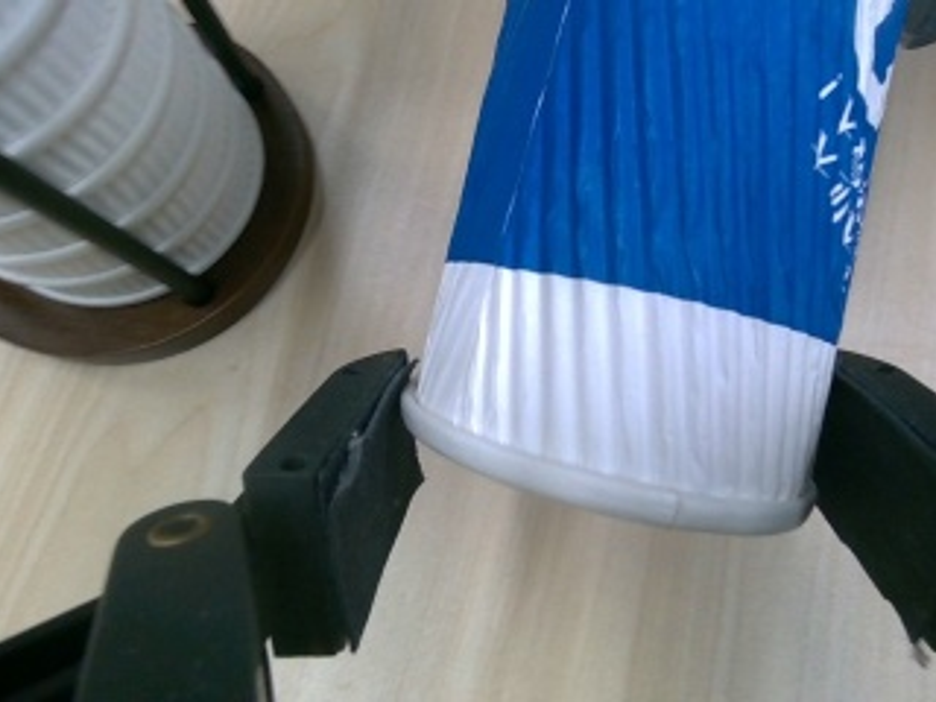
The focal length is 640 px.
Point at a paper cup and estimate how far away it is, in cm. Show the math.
Pixel: (621, 387)
Endpoints: (464, 204), (850, 276)
Apparent span = √((850 − 464)² + (276 − 204)²) = 393 px
Actual span ≈ 4.6 cm
Distance = focal length × actual span / apparent span = 640 × 4.6 / 393 = 7.5 cm
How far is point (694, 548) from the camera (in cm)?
17.3
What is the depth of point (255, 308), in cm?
18.5
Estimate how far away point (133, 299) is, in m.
0.169
